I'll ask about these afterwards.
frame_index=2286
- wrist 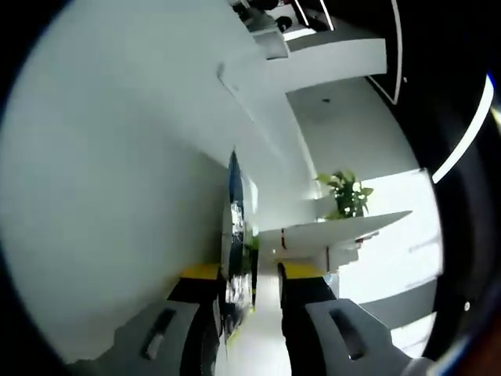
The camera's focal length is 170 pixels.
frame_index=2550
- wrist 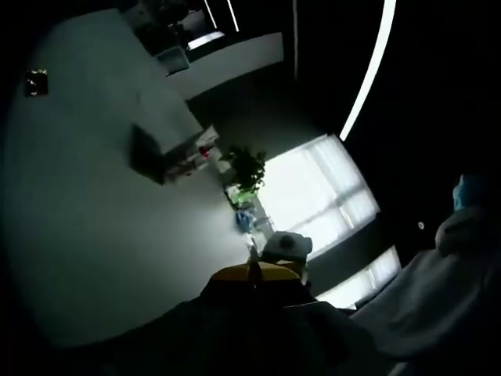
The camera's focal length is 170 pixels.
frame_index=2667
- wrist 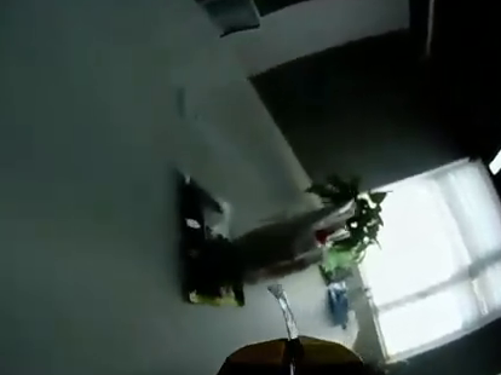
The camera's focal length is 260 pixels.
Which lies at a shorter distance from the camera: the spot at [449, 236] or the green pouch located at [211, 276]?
green pouch located at [211, 276]
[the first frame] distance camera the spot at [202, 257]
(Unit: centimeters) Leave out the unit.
11.4
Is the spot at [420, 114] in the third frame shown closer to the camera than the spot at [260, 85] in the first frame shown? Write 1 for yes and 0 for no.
0
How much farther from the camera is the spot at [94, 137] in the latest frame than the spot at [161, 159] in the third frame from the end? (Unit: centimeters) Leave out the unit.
10.0
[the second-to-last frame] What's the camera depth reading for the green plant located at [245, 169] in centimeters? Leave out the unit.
120.5
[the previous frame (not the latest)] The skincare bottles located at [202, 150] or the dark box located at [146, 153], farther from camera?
skincare bottles
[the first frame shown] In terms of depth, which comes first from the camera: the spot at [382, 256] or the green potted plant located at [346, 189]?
green potted plant located at [346, 189]
